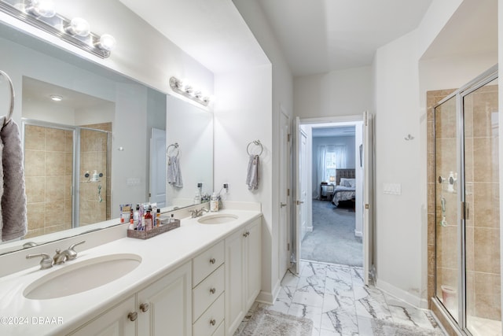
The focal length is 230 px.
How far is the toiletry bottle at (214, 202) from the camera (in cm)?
231.4
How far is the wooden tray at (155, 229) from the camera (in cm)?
145.4
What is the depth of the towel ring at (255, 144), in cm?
230.7
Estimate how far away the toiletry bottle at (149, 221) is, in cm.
148.1
